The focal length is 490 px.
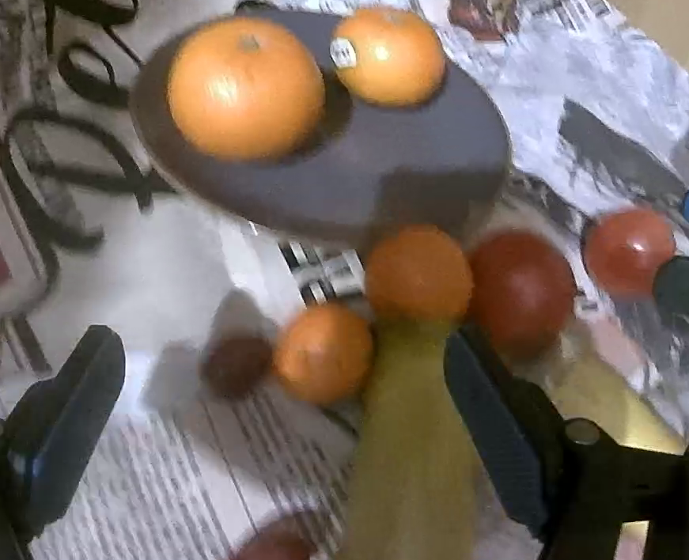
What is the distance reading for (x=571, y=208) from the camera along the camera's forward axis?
25.0 centimetres

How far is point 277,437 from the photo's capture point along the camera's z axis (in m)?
0.15

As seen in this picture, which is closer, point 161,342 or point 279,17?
point 161,342

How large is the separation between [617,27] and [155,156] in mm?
437

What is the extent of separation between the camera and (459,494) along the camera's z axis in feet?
0.40

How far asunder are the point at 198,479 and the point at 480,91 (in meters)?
0.24

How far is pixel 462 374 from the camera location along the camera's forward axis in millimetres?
105

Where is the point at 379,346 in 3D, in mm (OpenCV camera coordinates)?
(11, 22, 157)

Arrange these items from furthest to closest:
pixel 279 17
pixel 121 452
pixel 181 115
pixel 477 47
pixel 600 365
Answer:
1. pixel 477 47
2. pixel 279 17
3. pixel 181 115
4. pixel 600 365
5. pixel 121 452

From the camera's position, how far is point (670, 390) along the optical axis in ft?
0.61

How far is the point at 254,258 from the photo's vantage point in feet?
0.63

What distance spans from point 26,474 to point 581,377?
0.16 m

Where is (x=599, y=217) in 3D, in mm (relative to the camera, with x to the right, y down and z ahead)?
(148, -31, 253)

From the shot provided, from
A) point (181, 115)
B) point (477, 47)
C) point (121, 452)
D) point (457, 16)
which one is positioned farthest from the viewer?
point (457, 16)

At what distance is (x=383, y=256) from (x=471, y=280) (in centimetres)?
3.2

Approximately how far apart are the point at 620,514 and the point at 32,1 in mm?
263

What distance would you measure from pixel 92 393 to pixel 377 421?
83 millimetres

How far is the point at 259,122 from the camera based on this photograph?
179 mm

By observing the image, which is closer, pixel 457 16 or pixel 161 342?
pixel 161 342

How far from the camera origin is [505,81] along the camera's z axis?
31.9cm

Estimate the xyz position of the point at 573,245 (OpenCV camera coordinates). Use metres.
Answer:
(0.120, -0.014, 0.233)

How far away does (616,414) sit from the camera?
0.14m

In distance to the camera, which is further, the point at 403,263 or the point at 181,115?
the point at 181,115
